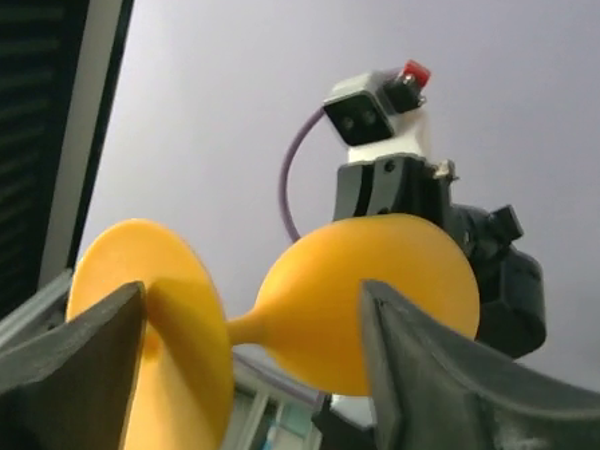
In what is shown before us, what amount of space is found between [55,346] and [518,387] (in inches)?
3.08

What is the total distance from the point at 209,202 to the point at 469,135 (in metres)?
0.42

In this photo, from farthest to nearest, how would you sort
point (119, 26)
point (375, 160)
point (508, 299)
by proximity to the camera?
point (119, 26) > point (508, 299) > point (375, 160)

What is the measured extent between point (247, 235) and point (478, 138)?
394 mm

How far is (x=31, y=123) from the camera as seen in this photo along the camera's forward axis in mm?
2922

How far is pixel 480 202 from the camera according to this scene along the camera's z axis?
768 millimetres

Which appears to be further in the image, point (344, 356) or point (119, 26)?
point (119, 26)

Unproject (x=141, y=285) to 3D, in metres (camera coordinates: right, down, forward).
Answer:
(-0.043, 0.016, 0.141)

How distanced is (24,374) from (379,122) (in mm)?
288

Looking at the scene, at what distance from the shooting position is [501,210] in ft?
1.34

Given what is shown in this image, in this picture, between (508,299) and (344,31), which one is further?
(344,31)

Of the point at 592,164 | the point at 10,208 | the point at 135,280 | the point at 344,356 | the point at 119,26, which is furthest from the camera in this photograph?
the point at 10,208

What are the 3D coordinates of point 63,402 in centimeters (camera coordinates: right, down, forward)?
(-4.1, 3.1, 8.9)

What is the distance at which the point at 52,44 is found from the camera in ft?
8.92

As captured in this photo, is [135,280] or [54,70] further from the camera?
[54,70]

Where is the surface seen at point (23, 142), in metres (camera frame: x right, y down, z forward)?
(-1.578, -0.470, 2.917)

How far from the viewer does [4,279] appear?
3290mm

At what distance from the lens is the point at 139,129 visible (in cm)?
85.4

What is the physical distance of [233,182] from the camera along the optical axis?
2.791 ft

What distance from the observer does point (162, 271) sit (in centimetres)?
13.6

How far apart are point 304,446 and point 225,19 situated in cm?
108.4

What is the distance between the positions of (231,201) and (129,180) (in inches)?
7.46

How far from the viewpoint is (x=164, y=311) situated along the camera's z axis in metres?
0.13
